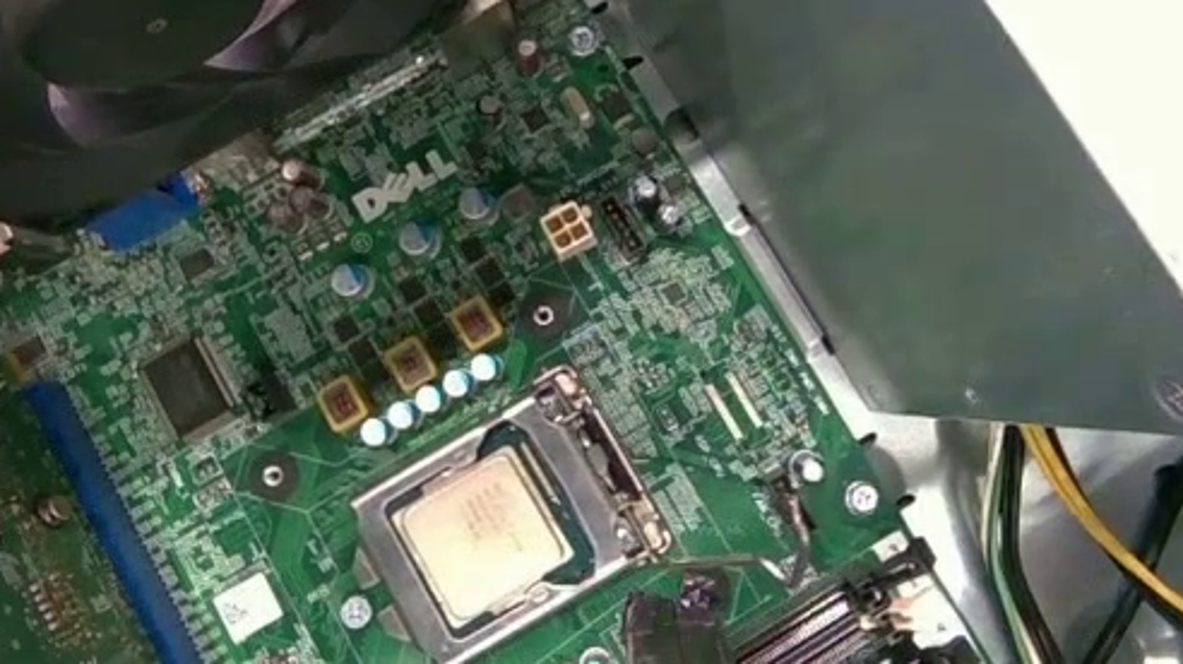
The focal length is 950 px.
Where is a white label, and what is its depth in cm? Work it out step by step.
Pixel: (246, 607)
Opposite edges: (224, 620), (276, 595)
Size in the image = sqrt((276 - 224)**2 + (620 - 595)**2) = 58 px
Actual size ~ 1.3 cm
Depth = focal length * actual size / size in the image = 950 * 1.3 / 58 = 21.3 cm
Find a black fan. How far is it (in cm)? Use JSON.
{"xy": [80, 15], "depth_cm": 13.3}
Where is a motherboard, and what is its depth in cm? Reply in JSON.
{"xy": [277, 475], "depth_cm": 22.9}
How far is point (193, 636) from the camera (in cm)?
22.3
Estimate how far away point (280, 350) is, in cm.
23.4
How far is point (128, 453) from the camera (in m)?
0.23
